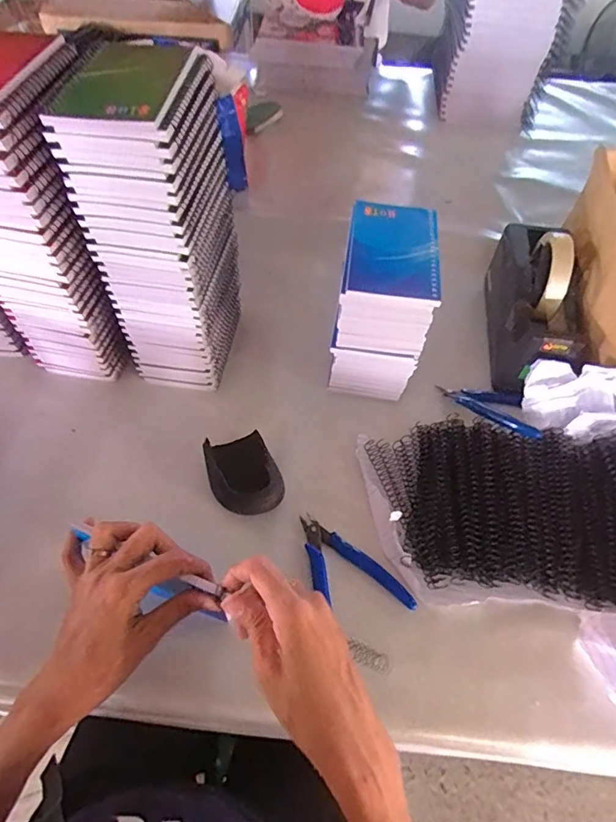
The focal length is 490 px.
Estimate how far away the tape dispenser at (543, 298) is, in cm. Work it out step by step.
Opposite edges: (507, 224), (521, 393)
Real span ≈ 19.7 cm
Span in pixels = √((521 - 507)² + (393 - 224)²) = 170 px
Depth = focal length · real span / span in pixels = 490 · 19.7 / 170 = 56.8 cm
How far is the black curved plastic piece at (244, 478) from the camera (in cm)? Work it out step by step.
Opposite edges: (240, 438), (255, 515)
Real span ≈ 7.8 cm
Span in pixels = √((255 - 240)² + (515 - 438)²) = 78 px
Depth = focal length · real span / span in pixels = 490 · 7.8 / 78 = 49.0 cm
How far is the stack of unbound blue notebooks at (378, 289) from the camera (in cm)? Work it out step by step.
Opposite edges: (404, 207), (374, 398)
Real span ≈ 20.4 cm
Span in pixels = √((404 - 374)² + (398 - 207)²) = 193 px
Depth = focal length · real span / span in pixels = 490 · 20.4 / 193 = 51.8 cm
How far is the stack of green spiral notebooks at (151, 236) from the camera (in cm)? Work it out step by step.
Opposite edges: (119, 42), (170, 385)
Real span ≈ 33.1 cm
Span in pixels = √((170 - 119)² + (385 - 42)²) = 347 px
Depth = focal length · real span / span in pixels = 490 · 33.1 / 347 = 46.7 cm
